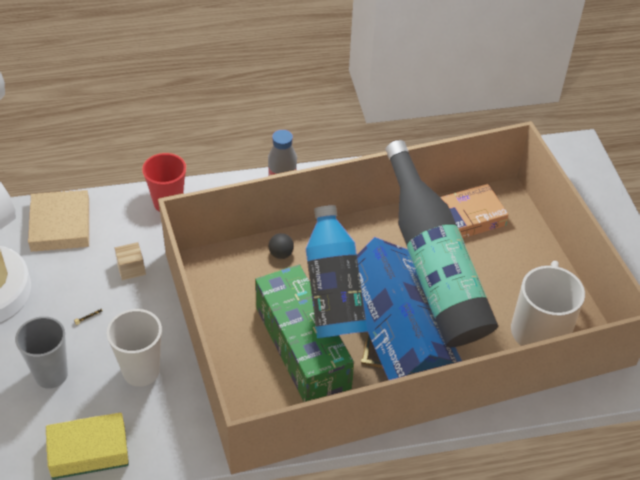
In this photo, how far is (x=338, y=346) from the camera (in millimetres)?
1440

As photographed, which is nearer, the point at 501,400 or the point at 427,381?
the point at 427,381

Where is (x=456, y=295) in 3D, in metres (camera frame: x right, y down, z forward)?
(0.182, 0.074, 1.411)

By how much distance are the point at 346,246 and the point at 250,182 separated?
239 millimetres

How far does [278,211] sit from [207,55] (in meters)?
1.86

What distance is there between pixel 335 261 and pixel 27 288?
0.48 metres

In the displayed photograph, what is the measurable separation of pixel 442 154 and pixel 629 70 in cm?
195.8

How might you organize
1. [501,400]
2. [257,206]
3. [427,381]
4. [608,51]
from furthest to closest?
[608,51] > [257,206] > [501,400] > [427,381]

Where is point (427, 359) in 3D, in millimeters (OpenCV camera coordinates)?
(142, 158, 1403)

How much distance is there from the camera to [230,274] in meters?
1.61

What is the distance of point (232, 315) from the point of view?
1.56m

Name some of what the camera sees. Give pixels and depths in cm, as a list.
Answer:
- block (130,260): 157.7 cm
- cup (136,337): 147.6 cm

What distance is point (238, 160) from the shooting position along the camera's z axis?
308.4 cm

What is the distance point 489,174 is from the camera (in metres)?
1.74

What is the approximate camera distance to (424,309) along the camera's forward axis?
1475 millimetres

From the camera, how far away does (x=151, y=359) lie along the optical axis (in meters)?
1.43

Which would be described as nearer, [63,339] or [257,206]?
[63,339]

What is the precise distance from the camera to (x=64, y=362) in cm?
144.7
